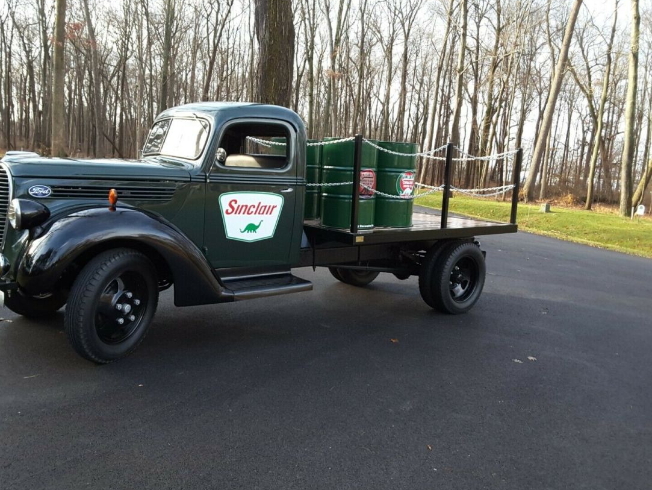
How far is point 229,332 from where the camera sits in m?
5.05

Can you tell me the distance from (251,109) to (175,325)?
7.17 feet

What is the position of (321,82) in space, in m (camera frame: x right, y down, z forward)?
(-0.37, -12.30, 40.50)

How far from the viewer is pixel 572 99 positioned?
47935 millimetres

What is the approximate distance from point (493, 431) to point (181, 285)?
2.57 metres

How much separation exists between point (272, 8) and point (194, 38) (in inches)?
1145

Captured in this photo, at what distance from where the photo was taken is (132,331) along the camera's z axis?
4174mm

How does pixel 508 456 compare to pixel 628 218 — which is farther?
pixel 628 218

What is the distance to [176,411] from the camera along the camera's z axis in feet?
11.2

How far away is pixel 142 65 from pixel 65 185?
35158 millimetres

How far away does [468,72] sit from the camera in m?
38.7

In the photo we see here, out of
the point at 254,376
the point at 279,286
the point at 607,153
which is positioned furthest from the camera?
the point at 607,153

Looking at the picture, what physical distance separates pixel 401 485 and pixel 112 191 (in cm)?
290

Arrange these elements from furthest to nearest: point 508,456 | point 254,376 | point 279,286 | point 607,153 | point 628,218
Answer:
point 607,153 > point 628,218 > point 279,286 > point 254,376 > point 508,456

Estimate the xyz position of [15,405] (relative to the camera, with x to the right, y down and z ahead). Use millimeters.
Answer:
(-1960, 1014, 3328)

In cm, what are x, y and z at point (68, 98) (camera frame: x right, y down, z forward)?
(-2042, -1161, 4231)

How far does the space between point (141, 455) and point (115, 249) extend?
166 centimetres

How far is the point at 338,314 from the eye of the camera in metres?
5.93

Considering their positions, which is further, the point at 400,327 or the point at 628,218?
the point at 628,218

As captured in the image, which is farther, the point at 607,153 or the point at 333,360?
the point at 607,153

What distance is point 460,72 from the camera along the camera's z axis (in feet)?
82.1

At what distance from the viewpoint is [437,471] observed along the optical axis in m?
2.93

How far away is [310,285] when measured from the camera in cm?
497
